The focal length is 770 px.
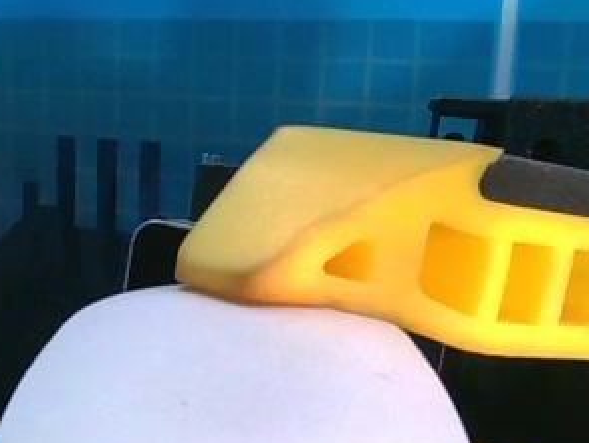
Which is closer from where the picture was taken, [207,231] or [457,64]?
[207,231]

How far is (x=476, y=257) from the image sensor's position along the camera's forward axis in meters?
0.097

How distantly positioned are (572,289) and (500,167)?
2.5 cm

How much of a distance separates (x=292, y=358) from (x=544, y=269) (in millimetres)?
43

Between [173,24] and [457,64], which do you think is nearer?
[457,64]

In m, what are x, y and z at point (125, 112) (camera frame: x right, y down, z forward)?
(-0.151, -0.097, 0.680)

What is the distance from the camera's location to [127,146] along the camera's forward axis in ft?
2.243

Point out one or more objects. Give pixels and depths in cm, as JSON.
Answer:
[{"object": "white pebble-shaped plastic case", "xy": [235, 432], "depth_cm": 6.2}]

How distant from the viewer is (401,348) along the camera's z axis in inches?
3.12

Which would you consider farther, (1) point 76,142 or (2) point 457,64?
(1) point 76,142

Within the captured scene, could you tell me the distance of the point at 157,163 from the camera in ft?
2.227

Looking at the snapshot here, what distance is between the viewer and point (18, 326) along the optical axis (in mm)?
742

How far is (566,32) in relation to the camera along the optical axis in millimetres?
580

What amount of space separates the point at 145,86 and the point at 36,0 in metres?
0.134

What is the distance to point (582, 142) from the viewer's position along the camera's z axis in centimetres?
14.5

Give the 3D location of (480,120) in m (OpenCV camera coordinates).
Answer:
(0.037, -0.021, 0.161)

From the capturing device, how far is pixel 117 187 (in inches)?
27.27

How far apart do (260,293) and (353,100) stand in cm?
55.6
